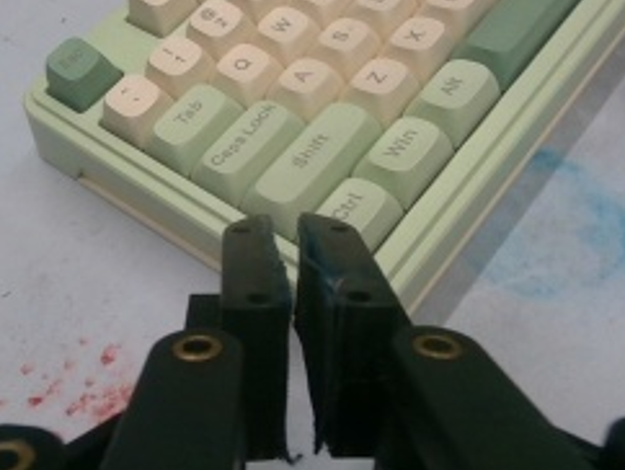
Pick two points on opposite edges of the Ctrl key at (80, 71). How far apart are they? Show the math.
True span ≈ 1.9 cm
Edges: (56, 96), (99, 52)
Span in the image = sqrt((99 - 56)^2 + (96 - 52)^2) = 62 px
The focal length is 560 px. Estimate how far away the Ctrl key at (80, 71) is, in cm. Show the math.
Distance = focal length * true span / span in the image = 560 * 1.9 / 62 = 17.2 cm
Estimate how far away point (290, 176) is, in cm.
14.3
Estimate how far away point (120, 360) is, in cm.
16.4
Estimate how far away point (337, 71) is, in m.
0.161
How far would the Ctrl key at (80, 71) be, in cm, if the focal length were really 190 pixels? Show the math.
Distance = focal length * true span / span in the image = 190 * 1.9 / 62 = 5.8 cm
